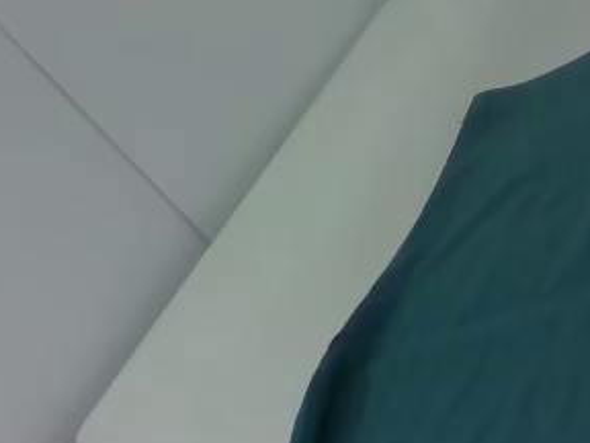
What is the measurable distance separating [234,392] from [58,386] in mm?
245

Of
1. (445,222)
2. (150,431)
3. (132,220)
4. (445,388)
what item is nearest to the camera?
(445,388)

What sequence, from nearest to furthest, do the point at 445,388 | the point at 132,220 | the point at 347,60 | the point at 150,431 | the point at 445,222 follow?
1. the point at 445,388
2. the point at 445,222
3. the point at 150,431
4. the point at 132,220
5. the point at 347,60

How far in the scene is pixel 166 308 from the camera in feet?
3.266

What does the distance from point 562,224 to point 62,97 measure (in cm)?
51.5

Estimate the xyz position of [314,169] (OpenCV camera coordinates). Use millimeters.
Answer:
(16, -42, 990)

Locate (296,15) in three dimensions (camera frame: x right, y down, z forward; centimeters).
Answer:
(0.1, -19.5, 116.8)

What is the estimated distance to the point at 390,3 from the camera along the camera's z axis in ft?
4.030

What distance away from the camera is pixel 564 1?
2.824ft

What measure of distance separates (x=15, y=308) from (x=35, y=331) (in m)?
0.024

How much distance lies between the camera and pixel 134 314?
1009 millimetres

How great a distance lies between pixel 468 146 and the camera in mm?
772

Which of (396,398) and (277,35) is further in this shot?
(277,35)

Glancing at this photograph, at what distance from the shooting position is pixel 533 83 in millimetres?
777

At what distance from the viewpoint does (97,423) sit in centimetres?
91.0

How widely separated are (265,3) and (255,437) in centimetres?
55.9

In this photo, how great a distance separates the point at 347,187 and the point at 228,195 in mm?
209

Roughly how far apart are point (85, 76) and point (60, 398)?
0.263 metres

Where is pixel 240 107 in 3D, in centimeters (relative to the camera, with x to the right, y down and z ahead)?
(-4.9, -10.2, 111.2)

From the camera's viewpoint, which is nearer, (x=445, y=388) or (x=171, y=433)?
(x=445, y=388)

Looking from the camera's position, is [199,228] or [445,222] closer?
[445,222]

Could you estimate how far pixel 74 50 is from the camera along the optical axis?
101.7 cm

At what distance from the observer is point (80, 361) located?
3.193 ft
